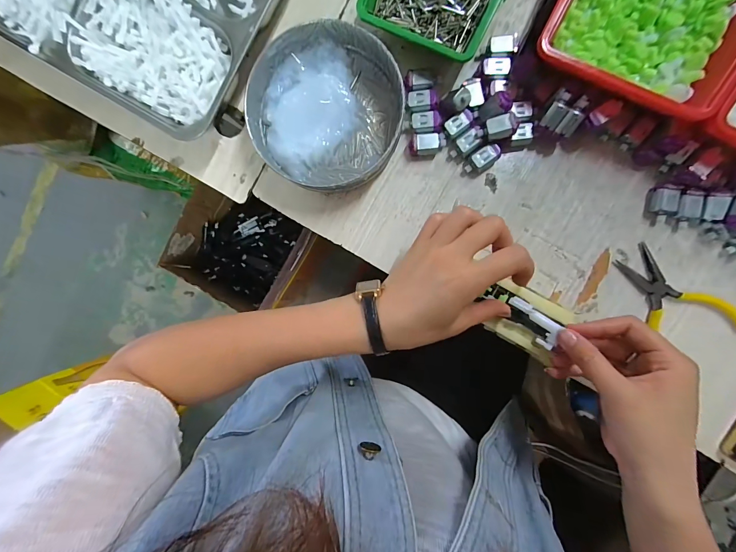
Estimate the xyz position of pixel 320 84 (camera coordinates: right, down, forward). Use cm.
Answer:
(-4.5, -17.9, 30.0)

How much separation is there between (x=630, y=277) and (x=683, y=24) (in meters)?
0.21

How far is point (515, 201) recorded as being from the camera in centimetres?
31.2

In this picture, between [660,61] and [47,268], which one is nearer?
[660,61]

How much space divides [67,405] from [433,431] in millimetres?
303

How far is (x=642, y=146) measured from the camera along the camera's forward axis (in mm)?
292

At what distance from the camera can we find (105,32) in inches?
11.88

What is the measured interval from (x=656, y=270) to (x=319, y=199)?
0.33 meters

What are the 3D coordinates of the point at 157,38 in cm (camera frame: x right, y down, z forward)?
(-19.0, -21.5, 28.9)

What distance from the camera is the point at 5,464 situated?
0.18 metres

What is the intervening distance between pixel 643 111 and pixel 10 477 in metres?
0.51

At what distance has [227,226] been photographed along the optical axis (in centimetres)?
76.7

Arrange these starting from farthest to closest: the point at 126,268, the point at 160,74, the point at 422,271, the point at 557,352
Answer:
the point at 126,268, the point at 160,74, the point at 557,352, the point at 422,271

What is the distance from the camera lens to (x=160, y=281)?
1.12m

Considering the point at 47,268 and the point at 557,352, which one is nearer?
the point at 557,352

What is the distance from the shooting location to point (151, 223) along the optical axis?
1121mm

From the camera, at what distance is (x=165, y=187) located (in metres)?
0.99

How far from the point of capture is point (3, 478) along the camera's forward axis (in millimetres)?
170

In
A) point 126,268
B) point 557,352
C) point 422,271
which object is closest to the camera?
point 422,271

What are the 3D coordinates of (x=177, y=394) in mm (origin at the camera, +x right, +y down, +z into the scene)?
(-153, 95, 255)

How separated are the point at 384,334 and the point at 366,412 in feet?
0.32

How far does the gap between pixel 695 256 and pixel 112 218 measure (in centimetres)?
148.2

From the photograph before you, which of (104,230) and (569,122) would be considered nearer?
(569,122)
